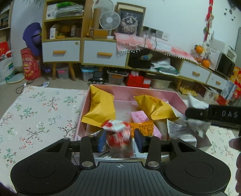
The photo places the pink wrapper at <139, 115> at a depth of 0.23m.
From the viewpoint of this photo, the floral cloth at <39, 114> is 0.22m away.
Comparing the point at <28, 144> and the small white fan at <110, 20>, the smaller distance from the camera belongs to the point at <28, 144>.
Depth-wise, the red-and-white snack packet at <116, 132> exceeds the point at <155, 154> by 0.07m.
Looking through the camera, the pink box at <150, 91> is about 0.31m away.
From the camera, the point at <109, 18> is more distant than the point at <28, 93> by 0.49m.
The vector from the red-and-white snack packet at <116, 132> to the pink box at <150, 91> has a length of 0.20m.
The direct distance between the small white fan at <110, 20> and the pink wrapper at <139, 115> works out to 0.93m.
